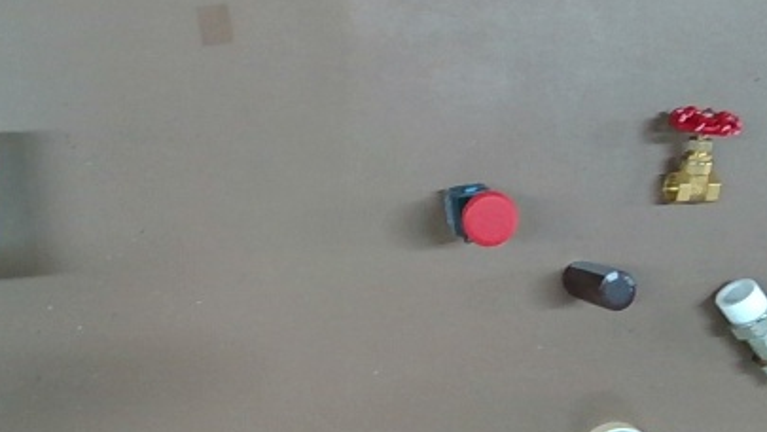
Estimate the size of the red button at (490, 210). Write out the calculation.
Physical size ≈ 3.8 cm
Edges: (490, 190), (490, 245)
Apparent size = 245 − 190 = 55 px
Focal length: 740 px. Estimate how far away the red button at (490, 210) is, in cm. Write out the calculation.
Depth = focal length × physical size ÷ apparent size = 740 × 3.8 ÷ 55 = 51.1 cm
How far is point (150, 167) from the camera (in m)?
0.56
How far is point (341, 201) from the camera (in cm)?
57.4
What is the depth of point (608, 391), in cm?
60.5
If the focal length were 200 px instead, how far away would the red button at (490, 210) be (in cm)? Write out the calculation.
Depth = focal length × physical size ÷ apparent size = 200 × 3.8 ÷ 55 = 13.8 cm
